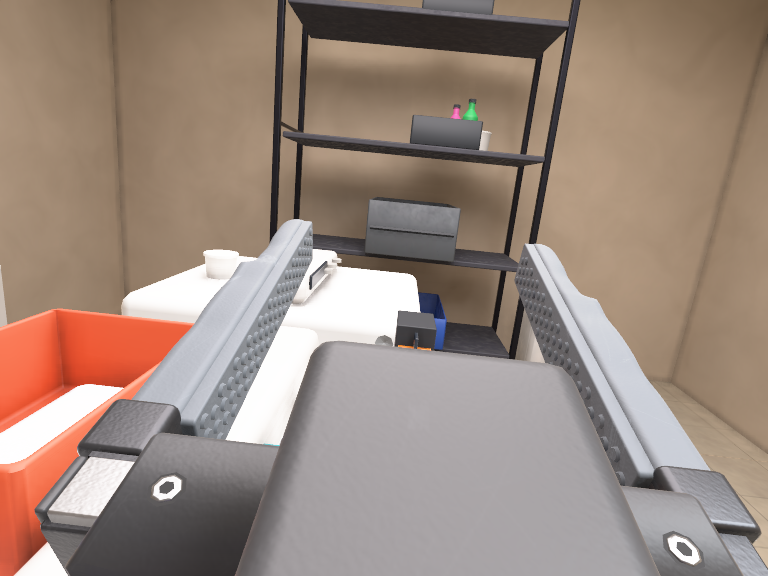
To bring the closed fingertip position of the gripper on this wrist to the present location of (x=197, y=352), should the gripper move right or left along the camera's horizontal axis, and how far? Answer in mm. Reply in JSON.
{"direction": "left", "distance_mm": 53}

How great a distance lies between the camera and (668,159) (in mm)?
2867

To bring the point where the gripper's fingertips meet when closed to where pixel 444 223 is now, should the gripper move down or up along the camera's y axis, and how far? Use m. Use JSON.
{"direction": "up", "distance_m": 0.320}

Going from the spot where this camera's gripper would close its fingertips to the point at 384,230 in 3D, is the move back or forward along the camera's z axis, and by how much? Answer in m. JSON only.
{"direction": "forward", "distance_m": 2.057}

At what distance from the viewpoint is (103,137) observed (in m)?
2.875

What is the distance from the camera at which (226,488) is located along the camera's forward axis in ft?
0.186

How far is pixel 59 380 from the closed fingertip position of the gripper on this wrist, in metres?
0.632

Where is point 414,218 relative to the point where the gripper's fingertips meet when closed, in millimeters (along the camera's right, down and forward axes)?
(146, -346, 2042)

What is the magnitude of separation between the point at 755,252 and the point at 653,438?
10.976ft

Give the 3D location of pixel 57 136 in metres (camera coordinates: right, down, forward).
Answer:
(-1.918, -0.890, 2.499)

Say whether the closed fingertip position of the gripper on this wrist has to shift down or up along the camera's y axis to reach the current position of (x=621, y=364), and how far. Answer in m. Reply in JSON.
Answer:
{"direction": "down", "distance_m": 0.033}

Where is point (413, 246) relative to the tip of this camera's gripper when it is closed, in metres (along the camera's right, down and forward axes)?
(0.143, -0.204, 2.076)

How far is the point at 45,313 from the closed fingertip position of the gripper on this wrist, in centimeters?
59.0

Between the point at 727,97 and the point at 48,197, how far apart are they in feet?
13.963

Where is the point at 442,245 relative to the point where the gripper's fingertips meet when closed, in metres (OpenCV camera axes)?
(0.295, -0.209, 2.067)

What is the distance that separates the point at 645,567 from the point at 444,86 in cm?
313.4

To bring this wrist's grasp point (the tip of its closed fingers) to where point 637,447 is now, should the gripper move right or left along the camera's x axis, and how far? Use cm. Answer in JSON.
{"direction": "right", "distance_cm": 3.6}

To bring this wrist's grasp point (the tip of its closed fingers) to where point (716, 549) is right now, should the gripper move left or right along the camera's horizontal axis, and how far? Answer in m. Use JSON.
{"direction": "right", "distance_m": 0.031}

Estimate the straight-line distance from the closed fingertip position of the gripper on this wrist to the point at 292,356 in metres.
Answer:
0.459

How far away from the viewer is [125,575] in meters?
0.047
